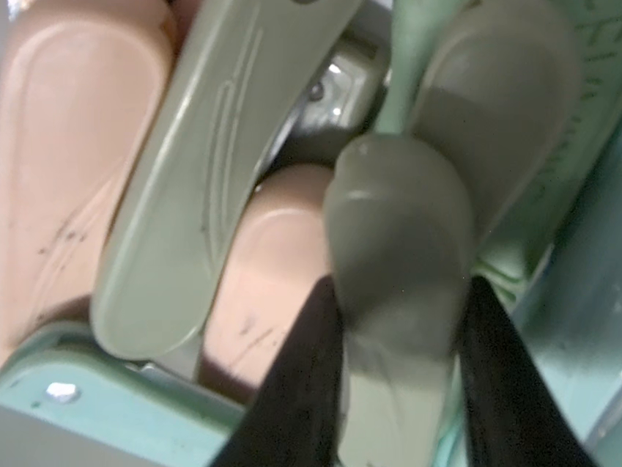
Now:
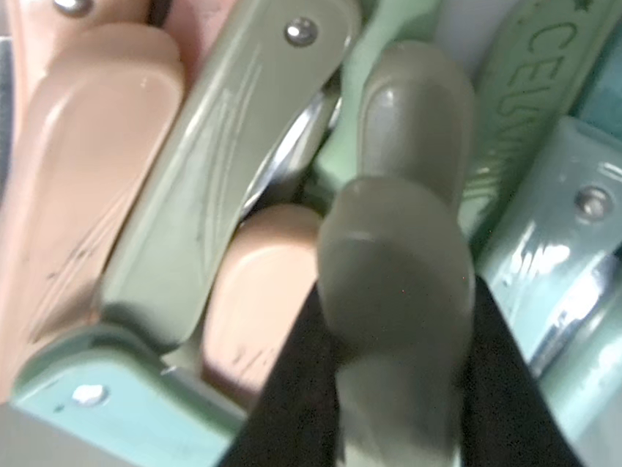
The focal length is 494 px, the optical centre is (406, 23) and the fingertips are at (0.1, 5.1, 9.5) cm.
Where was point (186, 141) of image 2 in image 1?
[180, 117]
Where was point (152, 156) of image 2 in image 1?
[142, 133]
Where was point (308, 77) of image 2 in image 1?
[316, 40]
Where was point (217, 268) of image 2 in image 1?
[226, 253]
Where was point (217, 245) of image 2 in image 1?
[224, 233]
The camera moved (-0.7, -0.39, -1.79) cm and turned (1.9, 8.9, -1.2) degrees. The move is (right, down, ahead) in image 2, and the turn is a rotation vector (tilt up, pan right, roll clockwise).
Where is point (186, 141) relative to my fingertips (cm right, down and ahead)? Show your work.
In image 1: (180, 117)
Lens distortion: small
Corrected for the turn = (180, 117) rotated by (-1.9, -8.9, 1.2) degrees = (75, 137)
Parallax in x = 75 - 186 = -111 px
Pixels from centre = 75 - 406 = -331 px
Depth = (focal length · move right - pixels from centre · move ahead) / parallax = (494 · (-0.7) - (-331) · (-1.79)) / (-111) = (-345.8 - 592.49) / (-111) = -938.29 / (-111) = 8.5 cm
Right of the camera = (x - centre x) · depth / focal length = (186 - 406) · 8.5 / 494 = -3.8 cm
Down from the camera = (y - centre y) · depth / focal length = (141 - 23) · 8.5 / 494 = 2.0 cm
From the fingertips = (right, down, depth) - fingertips = (-3.8, 2.0, 8.5) - (0.1, 5.1, 9.5) = (-3.9, -3.1, -1.0) cm
Between the fingers? no
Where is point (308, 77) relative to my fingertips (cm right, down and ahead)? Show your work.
In image 1: (316, 40)
Lens distortion: small
Corrected for the turn = (316, 40) rotated by (-1.9, -8.9, 1.2) degrees = (233, 55)
Parallax in x = 233 - 308 = -75 px
Pixels from centre = 233 - 406 = -173 px
Depth = (focal length · move right - pixels from centre · move ahead) / parallax = (494 · (-0.7) - (-173) · (-1.79)) / (-75) = (-345.8 - 309.67) / (-75) = -655.47 / (-75) = 8.7 cm
Right of the camera = (x - centre x) · depth / focal length = (308 - 406) · 8.7 / 494 = -1.7 cm
Down from the camera = (y - centre y) · depth / focal length = (77 - 23) · 8.7 / 494 = 1.0 cm
From the fingertips = (right, down, depth) - fingertips = (-1.7, 1.0, 8.7) - (0.1, 5.1, 9.5) = (-1.8, -4.1, -0.8) cm
Between the fingers? no
